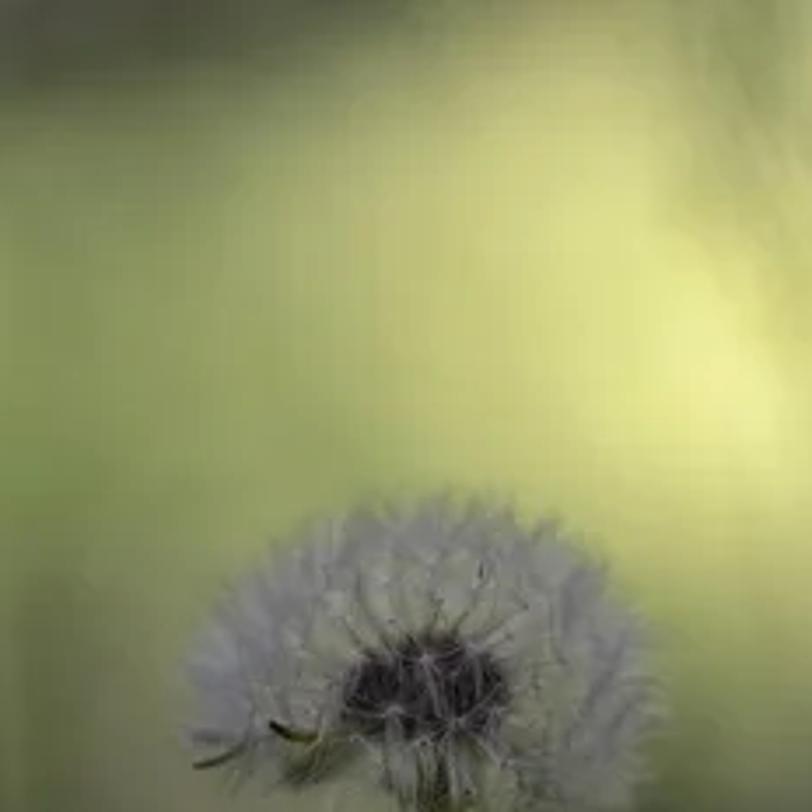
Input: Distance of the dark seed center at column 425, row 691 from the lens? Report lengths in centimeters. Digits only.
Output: 30.3
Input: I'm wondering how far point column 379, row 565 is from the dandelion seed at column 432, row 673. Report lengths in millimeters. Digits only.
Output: 17
